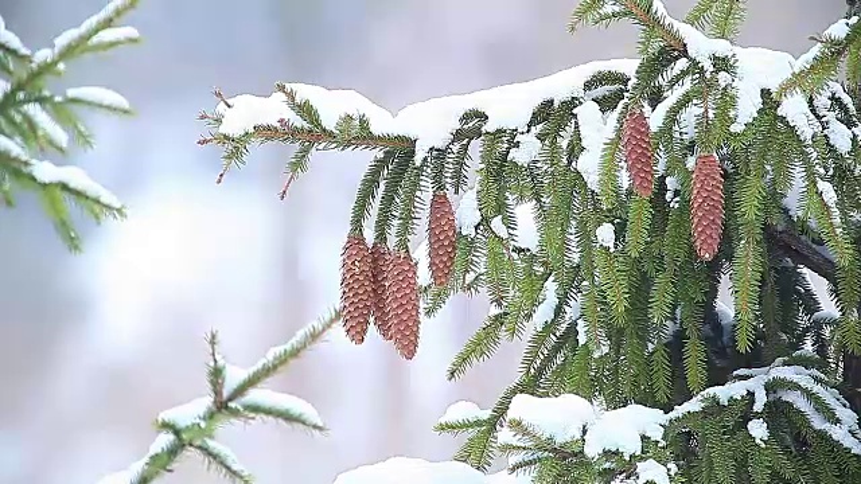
### Can u tell how long the pine cone seen at (x=355, y=288) is
about 0.4 ft

### Does the width of the pine cone seen at (x=355, y=288) exceed 0.16 ft? True or false?
false

